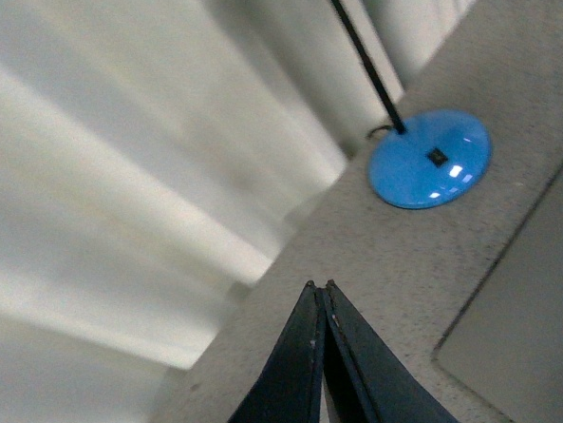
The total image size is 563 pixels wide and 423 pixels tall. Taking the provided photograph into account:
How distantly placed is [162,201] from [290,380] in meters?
0.341

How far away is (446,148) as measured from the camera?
1.363ft

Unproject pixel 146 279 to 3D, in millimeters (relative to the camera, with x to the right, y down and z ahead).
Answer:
(-152, 77, 425)

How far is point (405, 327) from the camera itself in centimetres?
36.1

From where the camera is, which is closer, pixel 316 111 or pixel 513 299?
pixel 513 299

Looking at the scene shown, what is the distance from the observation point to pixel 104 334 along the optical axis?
39.5cm

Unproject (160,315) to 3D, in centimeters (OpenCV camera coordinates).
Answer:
(-14.0, 12.0, 43.8)

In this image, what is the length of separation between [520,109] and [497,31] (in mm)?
151

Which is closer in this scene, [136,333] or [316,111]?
[136,333]

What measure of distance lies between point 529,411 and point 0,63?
456 mm

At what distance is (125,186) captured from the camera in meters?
0.359

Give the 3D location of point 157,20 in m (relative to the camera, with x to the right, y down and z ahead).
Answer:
(-0.110, -0.169, 0.334)

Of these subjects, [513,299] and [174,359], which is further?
[174,359]

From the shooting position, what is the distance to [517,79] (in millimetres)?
441

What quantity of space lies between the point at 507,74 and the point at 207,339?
0.498 meters

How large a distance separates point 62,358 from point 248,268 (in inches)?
9.07

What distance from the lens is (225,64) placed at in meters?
0.379

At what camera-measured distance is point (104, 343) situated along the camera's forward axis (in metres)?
0.411

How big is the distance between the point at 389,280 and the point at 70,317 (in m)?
0.321

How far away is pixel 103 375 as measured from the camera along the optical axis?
0.445 metres

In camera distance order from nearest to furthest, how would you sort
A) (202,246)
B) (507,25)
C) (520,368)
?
(520,368) → (202,246) → (507,25)

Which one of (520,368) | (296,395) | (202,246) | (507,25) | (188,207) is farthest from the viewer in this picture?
(507,25)

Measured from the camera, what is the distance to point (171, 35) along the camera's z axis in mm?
346
